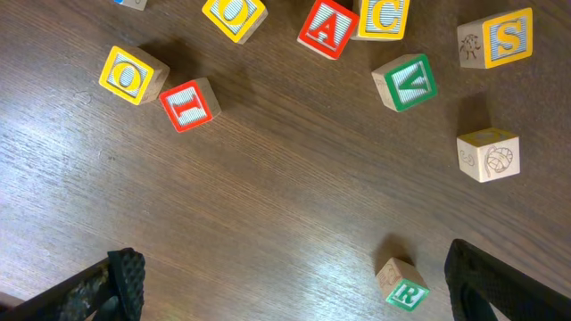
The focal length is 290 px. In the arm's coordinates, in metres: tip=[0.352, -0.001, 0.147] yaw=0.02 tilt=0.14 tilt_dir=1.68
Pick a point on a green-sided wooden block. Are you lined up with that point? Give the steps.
Green-sided wooden block: pixel (405, 83)
Spot straight below the gripper: (287, 142)
Error right in the picture ≈ 0.081 m
Error up in the picture ≈ 0.051 m
Picture right, in the arm's axes = (cos(yaw), sin(yaw)) = (cos(0.02), sin(0.02)) = (1.000, 0.020)
Picture up, in the arm's axes = (-sin(yaw), cos(yaw)) = (-0.020, 1.000)
Move = error right * picture right + error up * picture up = 0.081 * (1.000, 0.020) + 0.051 * (-0.020, 1.000) = (0.080, 0.053) m
Goal = tip + move = (0.352, -0.001) + (0.080, 0.053) = (0.432, 0.052) m
Length of the move = sqrt(0.080^2 + 0.053^2) = 0.096 m
Lined up (within 0.02 m)? 0.096 >= 0.02, so no
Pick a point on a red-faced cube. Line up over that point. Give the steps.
Red-faced cube: pixel (332, 21)
Spot straight below the gripper: (287, 142)
Error right in the picture ≈ 0.028 m
Error up in the picture ≈ 0.089 m
Picture right, in the arm's axes = (cos(yaw), sin(yaw)) = (cos(0.02), sin(0.02)) = (1.000, 0.020)
Picture up, in the arm's axes = (-sin(yaw), cos(yaw)) = (-0.020, 1.000)
Move = error right * picture right + error up * picture up = 0.028 * (1.000, 0.020) + 0.089 * (-0.020, 1.000) = (0.026, 0.090) m
Goal = tip + move = (0.352, -0.001) + (0.026, 0.090) = (0.378, 0.089) m
Length of the move = sqrt(0.026^2 + 0.090^2) = 0.094 m
Lined up before the move (within 0.02 m)? 0.094 >= 0.02, so no
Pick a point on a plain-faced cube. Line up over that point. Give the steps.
Plain-faced cube: pixel (488, 147)
Spot straight below the gripper: (287, 142)
Error right in the picture ≈ 0.149 m
Error up in the picture ≈ 0.007 m
Picture right, in the arm's axes = (cos(yaw), sin(yaw)) = (cos(0.02), sin(0.02)) = (1.000, 0.020)
Picture up, in the arm's axes = (-sin(yaw), cos(yaw)) = (-0.020, 1.000)
Move = error right * picture right + error up * picture up = 0.149 * (1.000, 0.020) + 0.007 * (-0.020, 1.000) = (0.149, 0.010) m
Goal = tip + move = (0.352, -0.001) + (0.149, 0.010) = (0.501, 0.009) m
Length of the move = sqrt(0.149^2 + 0.010^2) = 0.149 m
Lined up before the move (within 0.02 m)? 0.149 >= 0.02, so no
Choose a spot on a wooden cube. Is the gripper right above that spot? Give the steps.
Wooden cube: pixel (496, 37)
Spot straight below the gripper: (287, 142)
Error right in the picture ≈ 0.136 m
Error up in the picture ≈ 0.082 m
Picture right, in the arm's axes = (cos(yaw), sin(yaw)) = (cos(0.02), sin(0.02)) = (1.000, 0.020)
Picture up, in the arm's axes = (-sin(yaw), cos(yaw)) = (-0.020, 1.000)
Move = error right * picture right + error up * picture up = 0.136 * (1.000, 0.020) + 0.082 * (-0.020, 1.000) = (0.134, 0.085) m
Goal = tip + move = (0.352, -0.001) + (0.134, 0.085) = (0.486, 0.084) m
Length of the move = sqrt(0.134^2 + 0.085^2) = 0.159 m
Lined up (within 0.02 m)? 0.159 >= 0.02, so no
